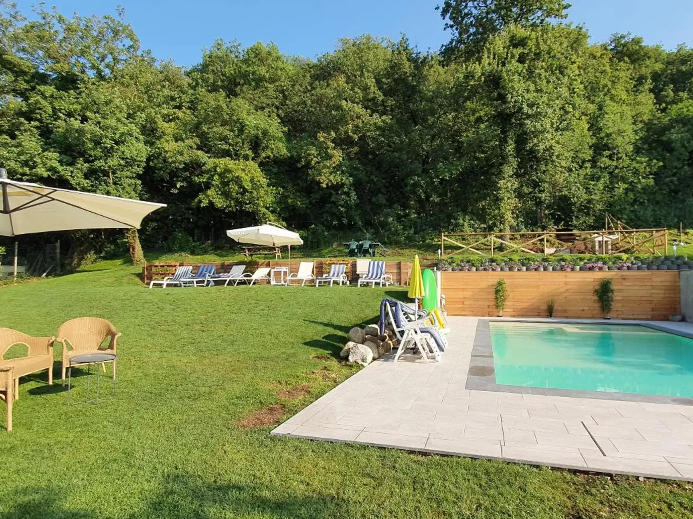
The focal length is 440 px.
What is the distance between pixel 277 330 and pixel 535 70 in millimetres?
17057

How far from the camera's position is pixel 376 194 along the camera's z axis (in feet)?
78.9

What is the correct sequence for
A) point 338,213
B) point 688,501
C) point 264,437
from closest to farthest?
point 688,501 < point 264,437 < point 338,213

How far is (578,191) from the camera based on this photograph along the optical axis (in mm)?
20128

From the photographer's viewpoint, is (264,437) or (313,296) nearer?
(264,437)

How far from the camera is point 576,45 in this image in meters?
22.9

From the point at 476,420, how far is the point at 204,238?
927 inches

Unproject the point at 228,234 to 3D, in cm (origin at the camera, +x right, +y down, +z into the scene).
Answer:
(-373, -79, 1436)

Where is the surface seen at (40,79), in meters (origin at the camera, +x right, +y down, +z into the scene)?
(-14.49, -8.56, 22.32)

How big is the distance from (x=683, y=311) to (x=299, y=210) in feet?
58.3

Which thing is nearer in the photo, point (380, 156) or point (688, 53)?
point (380, 156)

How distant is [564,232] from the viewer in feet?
47.5

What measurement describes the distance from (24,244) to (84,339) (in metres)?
23.3

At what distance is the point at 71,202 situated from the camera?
4.81 metres

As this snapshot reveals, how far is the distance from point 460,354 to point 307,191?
18.8m

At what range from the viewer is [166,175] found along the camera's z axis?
22.9 metres

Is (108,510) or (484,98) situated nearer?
(108,510)

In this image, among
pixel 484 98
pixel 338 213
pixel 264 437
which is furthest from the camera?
pixel 338 213

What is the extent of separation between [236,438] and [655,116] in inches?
1153

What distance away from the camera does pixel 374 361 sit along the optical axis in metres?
6.51

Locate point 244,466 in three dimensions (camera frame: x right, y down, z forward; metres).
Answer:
(-0.69, 1.44, 3.04)

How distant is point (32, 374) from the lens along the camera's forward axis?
566 cm

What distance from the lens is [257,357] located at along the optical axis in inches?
253
